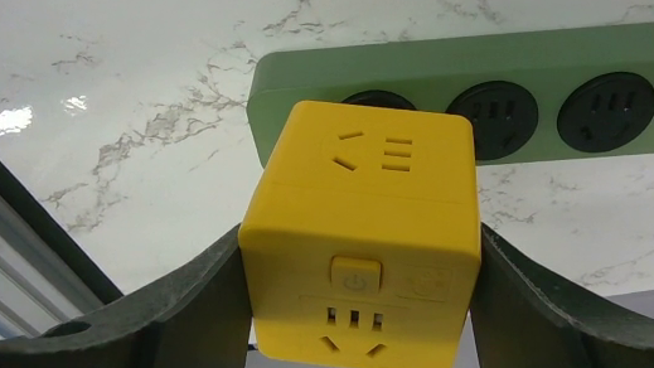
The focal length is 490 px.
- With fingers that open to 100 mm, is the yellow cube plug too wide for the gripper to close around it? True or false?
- False
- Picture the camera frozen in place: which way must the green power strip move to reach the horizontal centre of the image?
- Left
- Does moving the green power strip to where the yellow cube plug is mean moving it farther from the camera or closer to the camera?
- Closer
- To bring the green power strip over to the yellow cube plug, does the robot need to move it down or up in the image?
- Down
